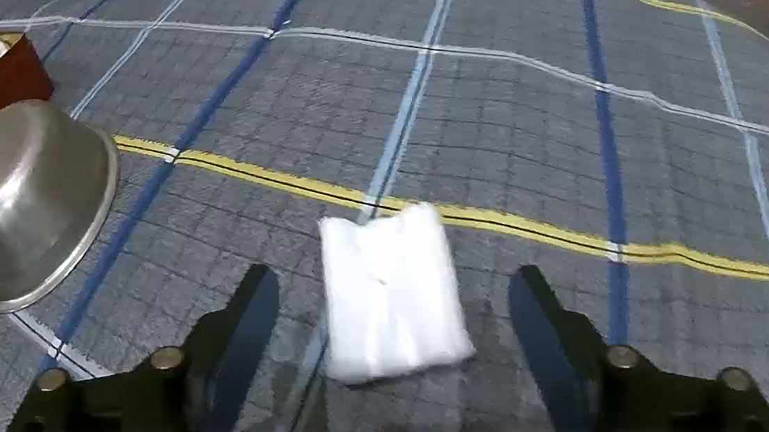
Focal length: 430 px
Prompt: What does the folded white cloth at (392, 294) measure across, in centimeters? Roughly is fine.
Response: 4 centimeters

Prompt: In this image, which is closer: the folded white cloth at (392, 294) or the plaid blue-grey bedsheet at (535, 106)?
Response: The folded white cloth

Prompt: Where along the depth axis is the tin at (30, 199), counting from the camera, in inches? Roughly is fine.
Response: 5 inches

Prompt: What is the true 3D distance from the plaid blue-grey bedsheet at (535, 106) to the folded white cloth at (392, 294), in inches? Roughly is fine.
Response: 5 inches

